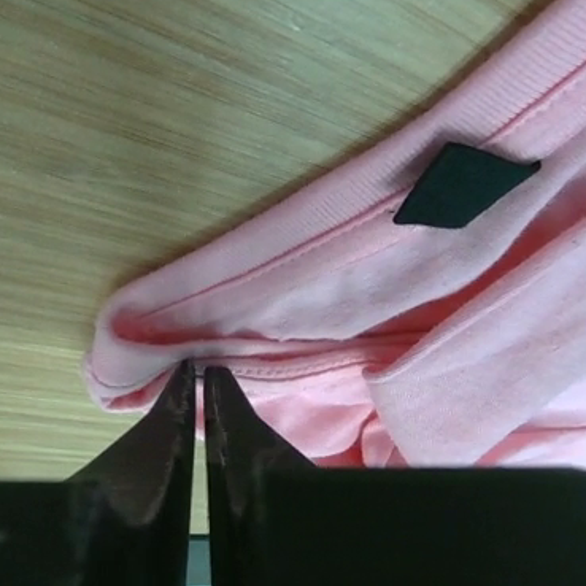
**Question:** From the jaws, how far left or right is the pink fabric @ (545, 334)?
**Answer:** right: 7.3 centimeters

